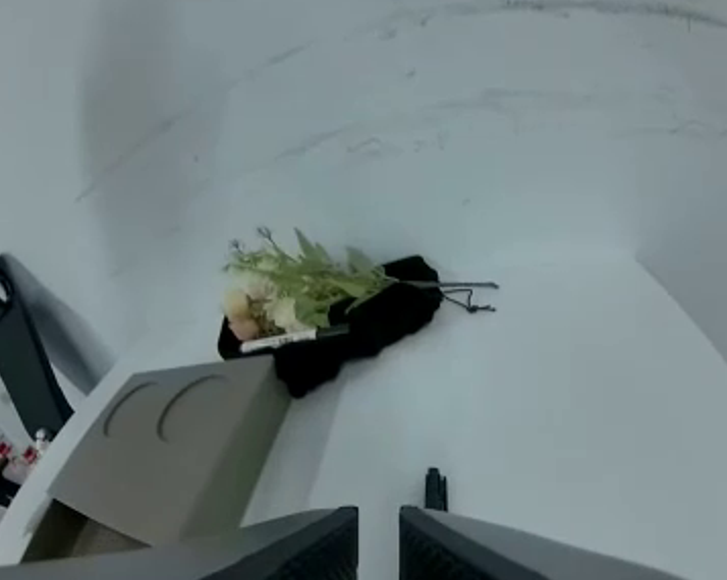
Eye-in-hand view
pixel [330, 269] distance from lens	0.387 m.
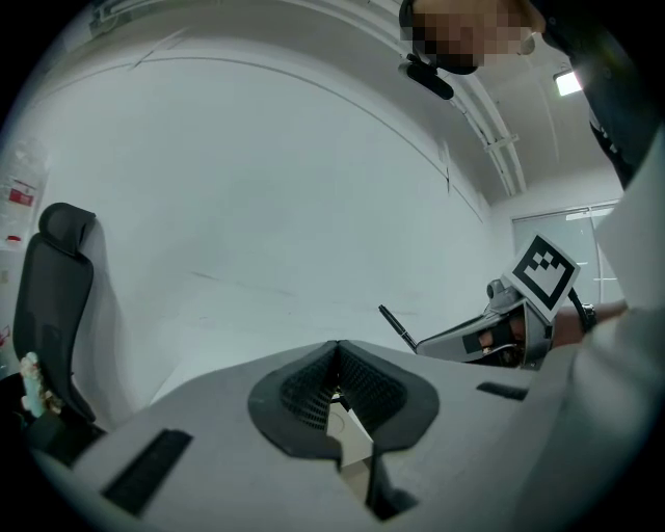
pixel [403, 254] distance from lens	0.775 m.
